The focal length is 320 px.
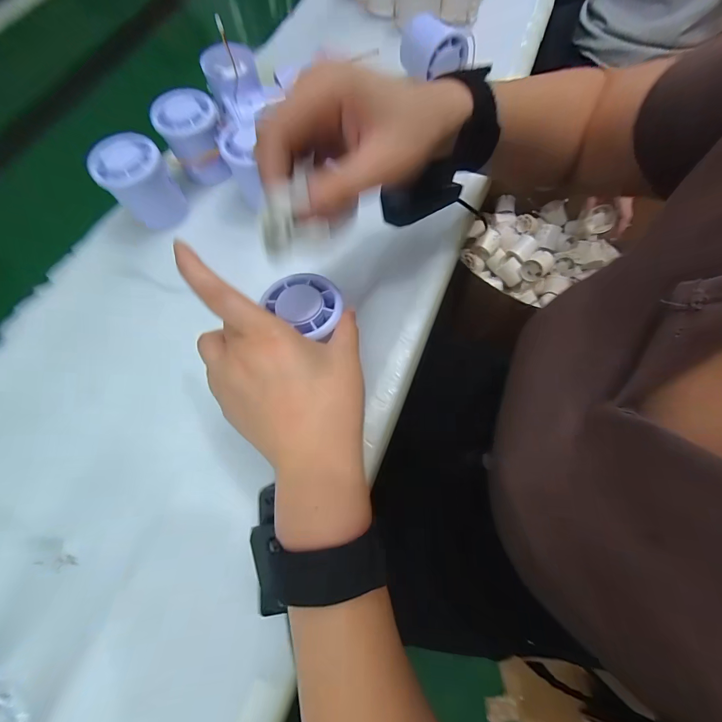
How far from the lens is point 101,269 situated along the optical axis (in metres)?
0.299

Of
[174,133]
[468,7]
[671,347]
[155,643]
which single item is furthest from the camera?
[468,7]

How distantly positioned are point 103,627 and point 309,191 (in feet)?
0.942

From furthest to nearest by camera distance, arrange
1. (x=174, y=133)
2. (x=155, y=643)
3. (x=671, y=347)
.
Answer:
(x=174, y=133)
(x=155, y=643)
(x=671, y=347)

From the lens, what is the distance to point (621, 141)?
24.0 cm

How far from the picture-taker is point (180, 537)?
22.3 centimetres

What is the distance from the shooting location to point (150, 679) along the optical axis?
0.642 feet

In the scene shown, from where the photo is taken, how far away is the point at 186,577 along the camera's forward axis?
0.212m

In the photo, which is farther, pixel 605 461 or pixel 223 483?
pixel 223 483

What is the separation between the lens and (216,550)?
217 mm

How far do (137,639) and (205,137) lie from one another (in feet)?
1.288

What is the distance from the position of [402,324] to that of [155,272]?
0.229m

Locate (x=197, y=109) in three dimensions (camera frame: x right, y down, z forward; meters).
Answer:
(-0.146, -0.225, 0.290)

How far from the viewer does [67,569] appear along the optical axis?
0.213 metres

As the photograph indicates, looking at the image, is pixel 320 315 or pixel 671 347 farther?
pixel 320 315

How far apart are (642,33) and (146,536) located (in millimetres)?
1062

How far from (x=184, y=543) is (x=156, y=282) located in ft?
0.717

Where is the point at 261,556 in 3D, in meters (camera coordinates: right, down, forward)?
(-0.055, 0.108, 0.180)

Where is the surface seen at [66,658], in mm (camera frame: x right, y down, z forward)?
(-179, 181, 197)

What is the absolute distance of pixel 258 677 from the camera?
19.2cm

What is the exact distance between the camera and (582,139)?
244 mm

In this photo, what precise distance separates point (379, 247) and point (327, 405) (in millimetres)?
186

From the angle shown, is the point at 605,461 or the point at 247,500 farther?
the point at 247,500
